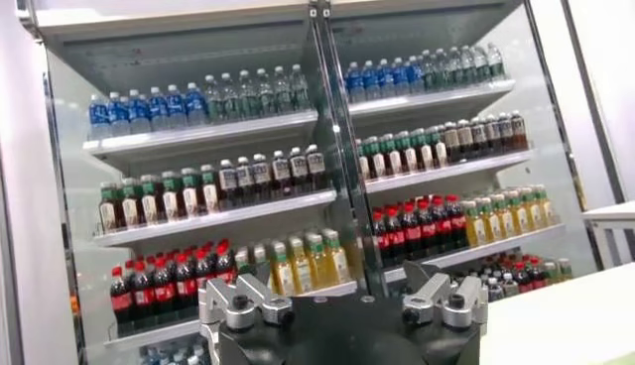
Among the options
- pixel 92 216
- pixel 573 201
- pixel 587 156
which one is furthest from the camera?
pixel 587 156

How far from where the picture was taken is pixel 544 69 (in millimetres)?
1425

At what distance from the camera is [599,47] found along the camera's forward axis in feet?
7.96

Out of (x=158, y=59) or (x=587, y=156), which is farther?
(x=587, y=156)

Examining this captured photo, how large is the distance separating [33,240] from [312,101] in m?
1.58

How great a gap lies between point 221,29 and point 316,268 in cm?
98.2

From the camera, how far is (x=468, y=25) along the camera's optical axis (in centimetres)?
158.8

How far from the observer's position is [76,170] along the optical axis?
1124 millimetres

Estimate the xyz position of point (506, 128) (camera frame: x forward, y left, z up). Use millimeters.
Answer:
(1519, -882, 276)

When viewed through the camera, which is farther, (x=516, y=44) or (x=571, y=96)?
(x=571, y=96)

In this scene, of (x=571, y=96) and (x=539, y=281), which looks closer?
(x=539, y=281)

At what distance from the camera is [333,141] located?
1233 mm

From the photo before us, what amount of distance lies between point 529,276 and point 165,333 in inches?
57.47

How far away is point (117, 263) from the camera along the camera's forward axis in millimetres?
1413

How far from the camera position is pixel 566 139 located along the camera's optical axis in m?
1.41

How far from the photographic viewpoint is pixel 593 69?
238.8 cm

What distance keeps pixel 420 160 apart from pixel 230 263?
2.963 ft

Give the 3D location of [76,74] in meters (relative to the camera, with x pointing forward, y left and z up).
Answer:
(1.231, 0.915, 0.428)

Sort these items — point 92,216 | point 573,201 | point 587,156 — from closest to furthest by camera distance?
point 92,216 < point 573,201 < point 587,156

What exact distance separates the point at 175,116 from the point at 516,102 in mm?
1561

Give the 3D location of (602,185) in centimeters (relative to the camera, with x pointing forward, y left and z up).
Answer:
(230.2, -202.4, 1.2)

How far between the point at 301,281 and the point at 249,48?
96.6cm

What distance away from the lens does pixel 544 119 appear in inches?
57.52
